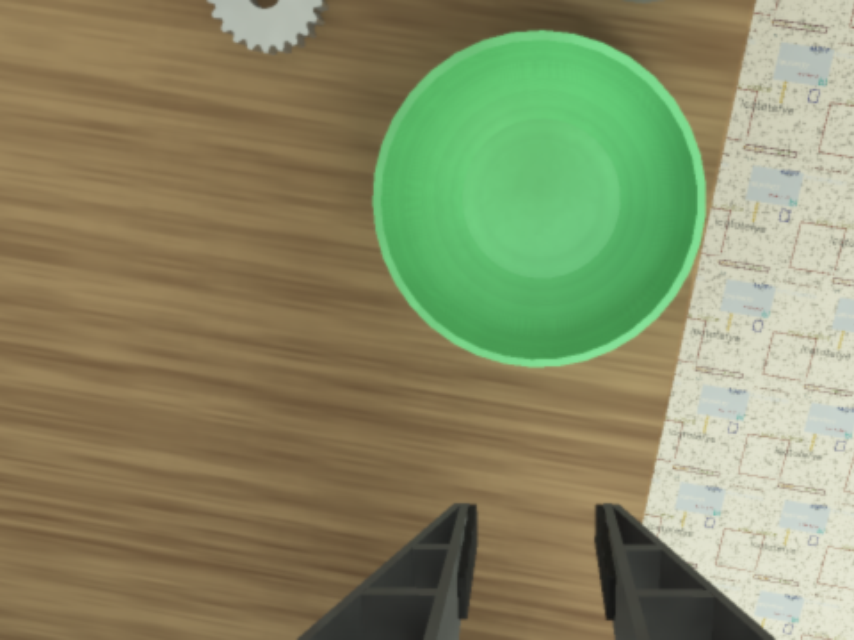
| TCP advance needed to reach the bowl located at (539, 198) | 15.8 centimeters |
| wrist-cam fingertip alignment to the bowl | right: 0.2 centimeters, then up: 5.7 centimeters |
